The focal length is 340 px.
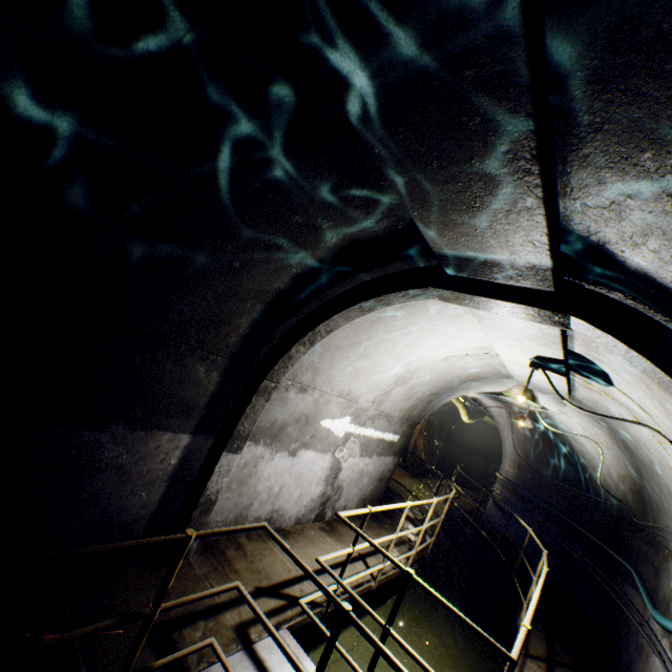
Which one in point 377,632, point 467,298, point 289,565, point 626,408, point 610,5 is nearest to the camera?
point 610,5

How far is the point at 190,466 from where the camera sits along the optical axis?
3.73 meters

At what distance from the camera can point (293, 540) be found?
5.10 metres

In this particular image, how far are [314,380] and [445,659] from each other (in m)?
5.27

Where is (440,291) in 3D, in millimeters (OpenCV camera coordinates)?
(909, -388, 2924)

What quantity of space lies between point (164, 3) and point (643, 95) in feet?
5.99

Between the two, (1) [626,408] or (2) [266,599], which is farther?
(1) [626,408]

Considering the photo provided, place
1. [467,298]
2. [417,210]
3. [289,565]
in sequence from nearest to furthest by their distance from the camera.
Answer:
1. [417,210]
2. [467,298]
3. [289,565]

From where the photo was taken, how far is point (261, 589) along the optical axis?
3.82 metres

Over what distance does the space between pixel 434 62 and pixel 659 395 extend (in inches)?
130

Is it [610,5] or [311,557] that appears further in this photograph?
[311,557]

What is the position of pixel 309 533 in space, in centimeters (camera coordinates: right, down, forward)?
(-44, 323, 548)

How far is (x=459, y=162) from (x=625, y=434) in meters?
5.63

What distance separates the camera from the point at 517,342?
383 cm

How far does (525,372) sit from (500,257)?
11.3 feet

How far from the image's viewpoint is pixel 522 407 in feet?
29.8

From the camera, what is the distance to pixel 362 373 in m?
5.19

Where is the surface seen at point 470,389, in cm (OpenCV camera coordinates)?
(304, 120, 757)

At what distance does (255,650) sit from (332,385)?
2.94 m

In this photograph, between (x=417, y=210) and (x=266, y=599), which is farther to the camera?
(x=266, y=599)

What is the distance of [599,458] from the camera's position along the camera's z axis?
282 inches

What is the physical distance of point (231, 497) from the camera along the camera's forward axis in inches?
170

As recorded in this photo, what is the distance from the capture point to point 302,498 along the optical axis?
5.48m
